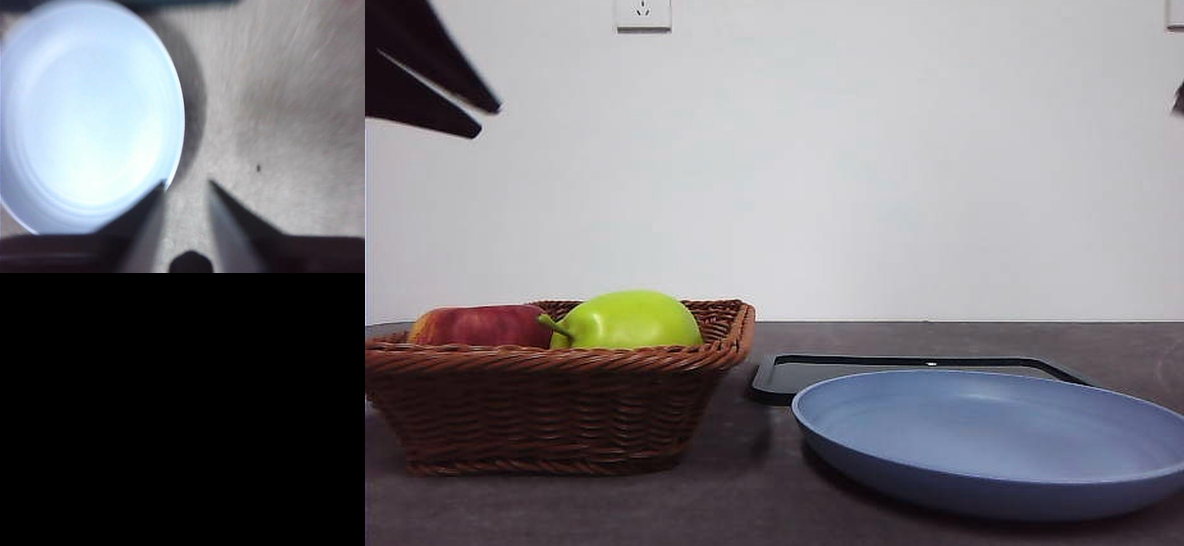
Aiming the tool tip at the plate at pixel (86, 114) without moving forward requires 0.091 m to the left and 0.007 m up.
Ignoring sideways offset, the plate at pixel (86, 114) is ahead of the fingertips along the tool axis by 0.118 m.
